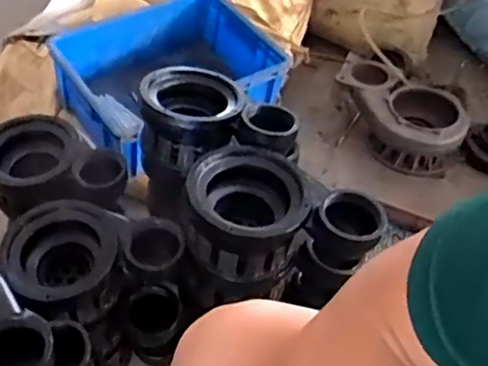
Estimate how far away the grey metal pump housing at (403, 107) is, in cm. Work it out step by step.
Endpoints: (335, 75), (463, 139)
Actual size ≈ 31.3 cm
Size in the image = sqrt((463 - 335)^2 + (139 - 75)^2) = 143 px
Focal length ≈ 580 px
Depth = focal length * actual size / size in the image = 580 * 31.3 / 143 = 127.0 cm
